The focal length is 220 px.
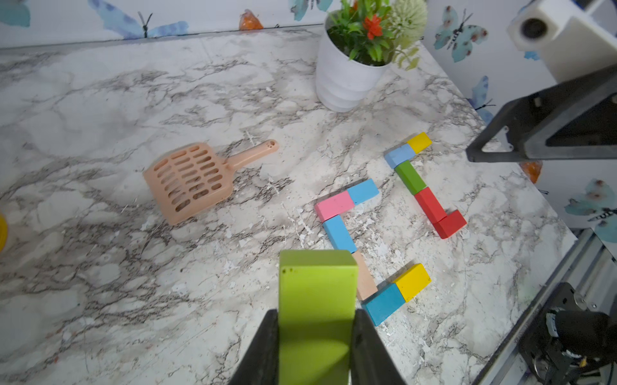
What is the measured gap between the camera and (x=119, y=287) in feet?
0.822

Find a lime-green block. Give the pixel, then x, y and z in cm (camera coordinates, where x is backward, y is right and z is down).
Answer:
[317,293], at (-8.1, 0.2, 3.4)

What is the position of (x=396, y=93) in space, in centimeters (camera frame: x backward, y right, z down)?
(-51.7, 20.2, -23.0)

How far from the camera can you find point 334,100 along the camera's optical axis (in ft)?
1.352

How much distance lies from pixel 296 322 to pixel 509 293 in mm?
498

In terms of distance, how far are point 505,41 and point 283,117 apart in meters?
0.608

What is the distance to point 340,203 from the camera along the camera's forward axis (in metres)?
0.351

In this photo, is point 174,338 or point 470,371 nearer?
point 174,338

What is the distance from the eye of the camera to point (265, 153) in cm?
36.2

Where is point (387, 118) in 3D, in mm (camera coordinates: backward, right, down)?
(-477, 168, -160)

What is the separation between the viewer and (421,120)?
0.507m

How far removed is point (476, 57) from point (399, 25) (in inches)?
17.63

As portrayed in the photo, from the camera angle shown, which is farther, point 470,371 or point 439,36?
point 439,36

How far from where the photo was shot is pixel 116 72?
34.6 centimetres

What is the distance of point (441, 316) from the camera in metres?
0.343

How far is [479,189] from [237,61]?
56.6cm

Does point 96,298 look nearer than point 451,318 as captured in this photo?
Yes

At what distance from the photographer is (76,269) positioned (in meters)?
0.246
